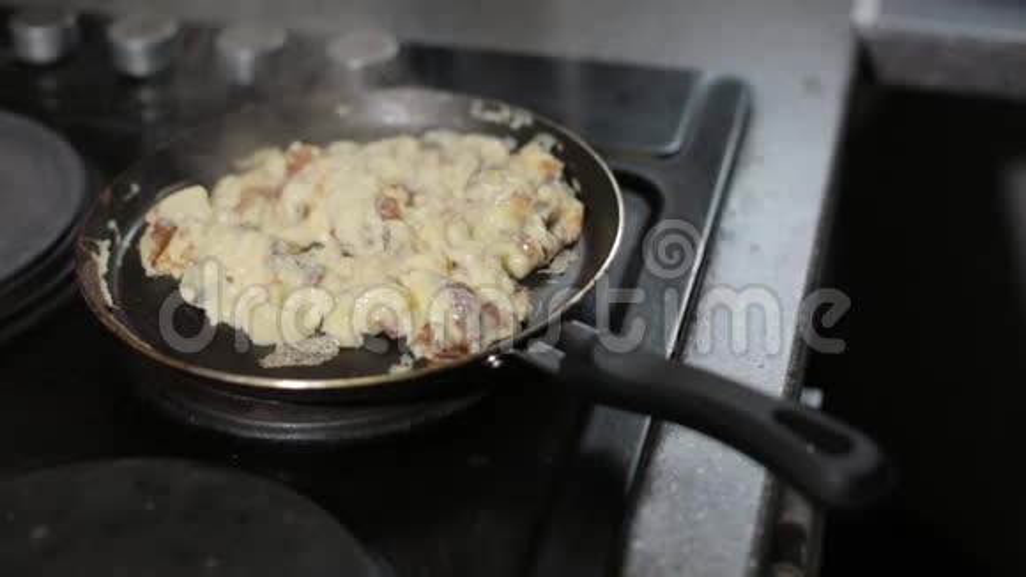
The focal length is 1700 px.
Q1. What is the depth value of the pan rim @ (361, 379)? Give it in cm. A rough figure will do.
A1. Somewhere near 73 cm.

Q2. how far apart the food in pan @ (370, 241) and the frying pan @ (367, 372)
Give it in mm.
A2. 83 mm or so.

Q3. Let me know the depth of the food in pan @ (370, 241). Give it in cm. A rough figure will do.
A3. I'd say 83 cm.

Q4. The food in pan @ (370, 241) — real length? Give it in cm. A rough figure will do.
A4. About 21 cm.

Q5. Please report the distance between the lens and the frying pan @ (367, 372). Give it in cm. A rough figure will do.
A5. Maybe 78 cm.

